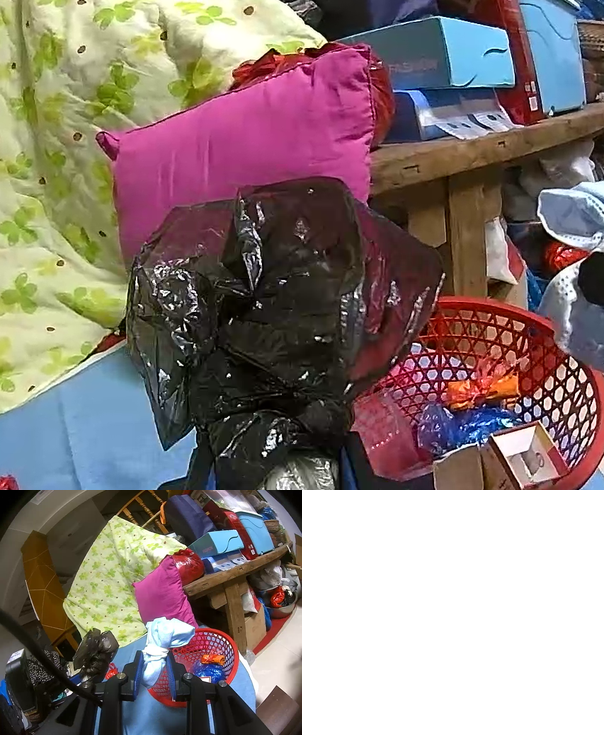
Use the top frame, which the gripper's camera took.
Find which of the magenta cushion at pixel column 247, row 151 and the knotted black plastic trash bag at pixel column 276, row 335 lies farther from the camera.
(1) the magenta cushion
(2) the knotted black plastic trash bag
1
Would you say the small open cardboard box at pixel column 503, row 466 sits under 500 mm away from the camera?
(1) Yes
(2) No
1
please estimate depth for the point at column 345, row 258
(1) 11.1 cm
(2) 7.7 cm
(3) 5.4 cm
1
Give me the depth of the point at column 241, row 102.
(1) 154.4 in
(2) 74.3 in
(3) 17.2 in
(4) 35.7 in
3
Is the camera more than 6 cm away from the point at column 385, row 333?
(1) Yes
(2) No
1
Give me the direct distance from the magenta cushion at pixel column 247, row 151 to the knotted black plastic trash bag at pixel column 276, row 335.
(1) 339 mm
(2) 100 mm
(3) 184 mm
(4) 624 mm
1
